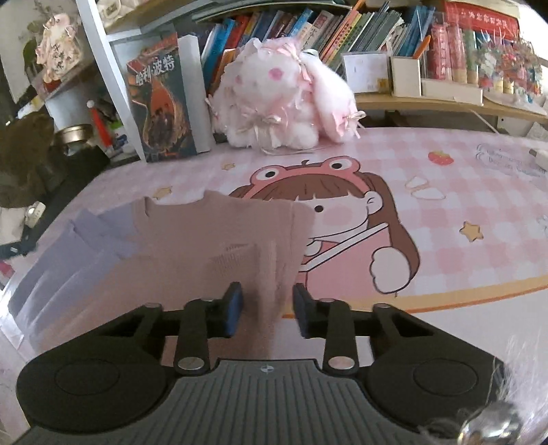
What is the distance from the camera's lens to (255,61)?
11.59 inches

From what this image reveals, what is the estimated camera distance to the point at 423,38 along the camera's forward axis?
29.2 centimetres

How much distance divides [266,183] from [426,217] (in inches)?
7.50

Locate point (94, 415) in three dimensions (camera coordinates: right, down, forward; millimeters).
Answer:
(-35, 38, 32)

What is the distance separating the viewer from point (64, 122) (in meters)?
0.612

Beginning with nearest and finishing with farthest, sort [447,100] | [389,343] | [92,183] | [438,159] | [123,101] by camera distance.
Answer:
[389,343] < [438,159] < [447,100] < [123,101] < [92,183]

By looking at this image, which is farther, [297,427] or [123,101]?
[123,101]

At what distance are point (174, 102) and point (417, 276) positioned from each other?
43.2cm

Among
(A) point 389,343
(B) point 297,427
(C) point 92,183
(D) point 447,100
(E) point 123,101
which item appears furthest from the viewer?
(C) point 92,183

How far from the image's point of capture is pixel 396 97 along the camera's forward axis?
0.362 meters

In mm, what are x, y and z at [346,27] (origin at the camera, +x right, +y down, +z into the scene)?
(143, -361, 337)

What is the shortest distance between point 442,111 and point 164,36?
730 mm

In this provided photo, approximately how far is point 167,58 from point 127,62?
0.135 m

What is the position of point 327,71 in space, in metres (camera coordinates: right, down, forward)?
(0.084, -0.216, 0.296)

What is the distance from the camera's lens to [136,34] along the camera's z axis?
413 mm

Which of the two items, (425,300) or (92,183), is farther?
(92,183)

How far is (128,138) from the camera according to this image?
1.872ft

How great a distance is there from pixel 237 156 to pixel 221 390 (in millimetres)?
379

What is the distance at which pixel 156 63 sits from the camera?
0.360m

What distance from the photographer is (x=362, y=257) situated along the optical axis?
0.196 m

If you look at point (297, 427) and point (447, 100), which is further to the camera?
point (447, 100)

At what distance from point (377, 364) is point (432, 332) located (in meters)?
0.026

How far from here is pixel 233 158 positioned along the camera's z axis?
0.391 meters
